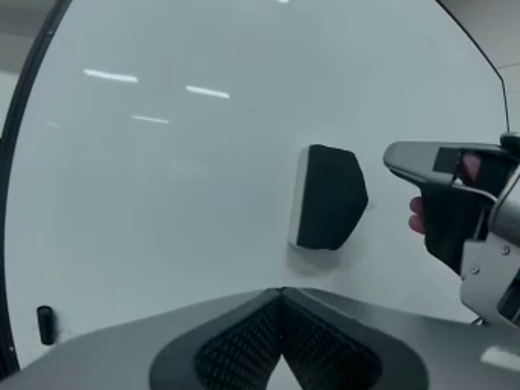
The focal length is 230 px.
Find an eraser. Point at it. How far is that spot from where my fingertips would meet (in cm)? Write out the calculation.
Where the fingertips would meet: at (300, 284), depth ≈ 11.0 cm
Eraser: at (329, 198), depth ≈ 25.0 cm
Forward = object depth − fingertip depth = 25.0 − 11.0 = 14.0 cm
Right of the fingertips ≈ 4.2 cm
Down from the fingertips ≈ -3.2 cm
Distance = √(forward² + right² + down²) = √(14.0² + 4.2² + (-3.2)²) = 15.0 cm
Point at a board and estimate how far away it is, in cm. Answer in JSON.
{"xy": [166, 96], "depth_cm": 20.1}
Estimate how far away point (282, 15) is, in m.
0.256
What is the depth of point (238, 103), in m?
0.232
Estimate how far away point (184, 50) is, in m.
0.207
